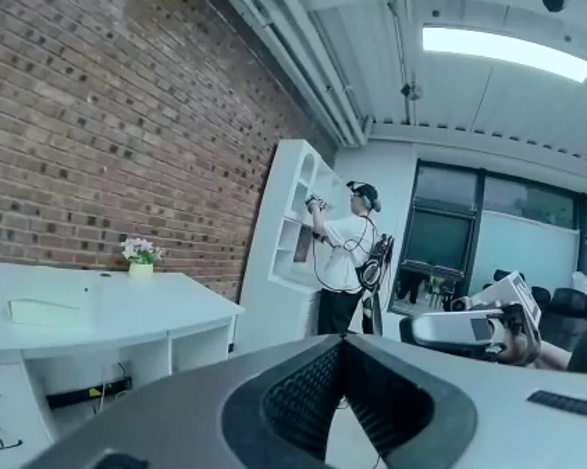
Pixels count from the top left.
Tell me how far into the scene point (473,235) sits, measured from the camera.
6.7 ft

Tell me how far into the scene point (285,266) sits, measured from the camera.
5.9 ft

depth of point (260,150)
5.6 ft

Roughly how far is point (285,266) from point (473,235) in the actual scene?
7.7 ft

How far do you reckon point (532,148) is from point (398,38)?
7.3 ft

